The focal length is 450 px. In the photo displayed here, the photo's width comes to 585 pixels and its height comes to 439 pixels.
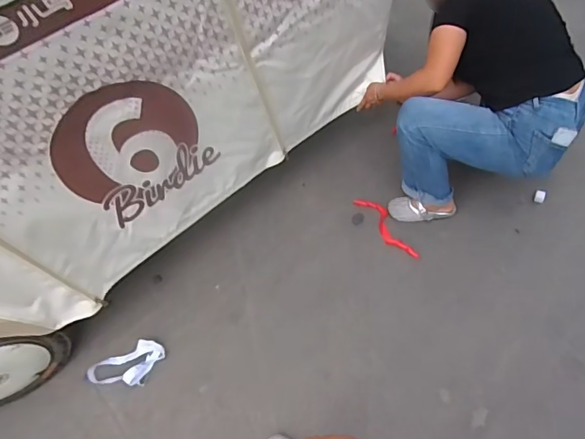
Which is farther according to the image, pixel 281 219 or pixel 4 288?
pixel 281 219

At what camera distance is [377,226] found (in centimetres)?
160.0

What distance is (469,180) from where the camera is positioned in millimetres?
1560

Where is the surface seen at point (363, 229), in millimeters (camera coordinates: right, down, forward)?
(269, 40, 1614)

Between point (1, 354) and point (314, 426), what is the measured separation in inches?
34.97

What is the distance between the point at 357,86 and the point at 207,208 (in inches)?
25.85

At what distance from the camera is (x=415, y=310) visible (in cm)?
144.6

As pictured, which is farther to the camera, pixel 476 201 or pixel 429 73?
pixel 476 201

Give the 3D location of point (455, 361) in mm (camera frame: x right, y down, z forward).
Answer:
(531, 462, 1353)

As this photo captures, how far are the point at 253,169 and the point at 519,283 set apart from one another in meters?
0.966

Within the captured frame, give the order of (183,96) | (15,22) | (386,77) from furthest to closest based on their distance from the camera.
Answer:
(386,77) → (183,96) → (15,22)

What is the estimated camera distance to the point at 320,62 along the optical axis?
4.526ft

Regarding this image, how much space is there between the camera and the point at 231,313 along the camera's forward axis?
5.188 ft

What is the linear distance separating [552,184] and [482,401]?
80.2 cm

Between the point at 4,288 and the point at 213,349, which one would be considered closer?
the point at 4,288

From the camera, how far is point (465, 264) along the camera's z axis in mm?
1473

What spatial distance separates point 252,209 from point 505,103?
973 mm

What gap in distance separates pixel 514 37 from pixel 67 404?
5.957 feet

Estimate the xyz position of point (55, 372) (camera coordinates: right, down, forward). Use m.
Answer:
(-0.738, 0.498, 1.576)

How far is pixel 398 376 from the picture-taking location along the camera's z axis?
4.458 ft

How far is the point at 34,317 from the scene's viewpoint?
132.7 centimetres

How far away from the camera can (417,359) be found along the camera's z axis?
1.374m

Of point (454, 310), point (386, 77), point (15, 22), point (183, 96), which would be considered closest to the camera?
point (15, 22)
